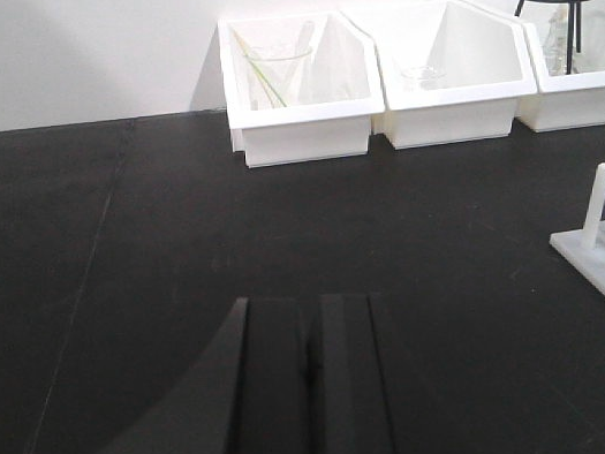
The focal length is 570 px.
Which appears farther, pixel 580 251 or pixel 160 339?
pixel 580 251

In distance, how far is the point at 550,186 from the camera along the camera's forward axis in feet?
1.712

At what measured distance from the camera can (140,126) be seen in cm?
72.9

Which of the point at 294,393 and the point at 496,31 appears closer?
the point at 294,393

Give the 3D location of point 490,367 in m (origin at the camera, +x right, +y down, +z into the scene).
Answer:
(0.110, 0.082, 0.340)

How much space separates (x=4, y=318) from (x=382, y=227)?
0.293m

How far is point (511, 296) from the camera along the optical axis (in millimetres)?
391

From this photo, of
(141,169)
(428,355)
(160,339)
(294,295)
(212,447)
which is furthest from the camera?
(141,169)

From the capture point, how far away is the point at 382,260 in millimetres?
437

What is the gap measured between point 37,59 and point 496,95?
0.553 m

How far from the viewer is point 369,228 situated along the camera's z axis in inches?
18.82

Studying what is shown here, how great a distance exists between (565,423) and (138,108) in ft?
2.087

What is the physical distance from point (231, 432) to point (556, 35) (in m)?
0.701

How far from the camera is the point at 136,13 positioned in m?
0.701

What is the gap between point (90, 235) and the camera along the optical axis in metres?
0.498

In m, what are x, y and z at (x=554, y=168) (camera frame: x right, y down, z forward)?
(0.245, -0.057, 0.551)

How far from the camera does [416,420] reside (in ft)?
0.261

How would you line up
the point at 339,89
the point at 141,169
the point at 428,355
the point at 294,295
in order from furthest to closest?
the point at 339,89 → the point at 141,169 → the point at 294,295 → the point at 428,355

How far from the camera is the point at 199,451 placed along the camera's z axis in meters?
0.071

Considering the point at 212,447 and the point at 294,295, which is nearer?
the point at 212,447

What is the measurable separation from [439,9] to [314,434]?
0.758m

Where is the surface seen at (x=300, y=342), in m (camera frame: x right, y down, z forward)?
(0.000, 0.020, 0.100)

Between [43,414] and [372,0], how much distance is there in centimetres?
61.8
